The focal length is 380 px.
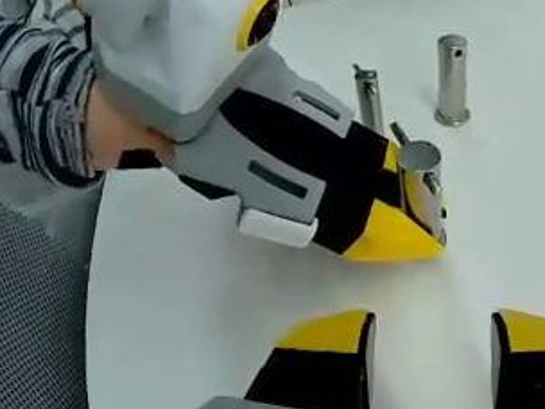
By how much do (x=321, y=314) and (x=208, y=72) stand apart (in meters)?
0.125

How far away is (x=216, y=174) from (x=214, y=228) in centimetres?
10.4

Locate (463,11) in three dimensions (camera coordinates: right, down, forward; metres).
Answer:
(0.216, -0.232, 0.368)

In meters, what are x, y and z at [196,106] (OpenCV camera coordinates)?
(-0.029, -0.033, 0.132)

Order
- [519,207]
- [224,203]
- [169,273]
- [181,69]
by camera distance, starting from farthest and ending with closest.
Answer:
[224,203] > [169,273] > [519,207] > [181,69]

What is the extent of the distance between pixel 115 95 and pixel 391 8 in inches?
15.85

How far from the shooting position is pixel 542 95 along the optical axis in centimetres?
23.5

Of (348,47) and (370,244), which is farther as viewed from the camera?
(348,47)

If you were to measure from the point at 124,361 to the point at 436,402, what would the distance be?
17.1 centimetres

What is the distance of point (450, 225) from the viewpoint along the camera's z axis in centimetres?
19.3

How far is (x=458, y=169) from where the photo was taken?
0.217m

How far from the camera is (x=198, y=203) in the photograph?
270 millimetres

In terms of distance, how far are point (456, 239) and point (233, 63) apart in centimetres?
14.3

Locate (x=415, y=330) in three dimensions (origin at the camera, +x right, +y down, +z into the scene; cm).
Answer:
(6.2, 6.1, 16.3)

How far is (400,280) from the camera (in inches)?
7.23

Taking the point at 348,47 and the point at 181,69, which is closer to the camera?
the point at 181,69

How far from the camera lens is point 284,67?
18.8 cm

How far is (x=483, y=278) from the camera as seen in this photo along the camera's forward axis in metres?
0.166

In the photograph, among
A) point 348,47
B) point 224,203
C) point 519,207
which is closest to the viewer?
point 519,207

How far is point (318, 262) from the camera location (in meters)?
0.207

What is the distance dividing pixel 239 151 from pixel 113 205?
19.2 centimetres

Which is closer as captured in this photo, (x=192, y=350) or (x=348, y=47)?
(x=192, y=350)

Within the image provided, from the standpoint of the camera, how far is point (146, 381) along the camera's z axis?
191mm
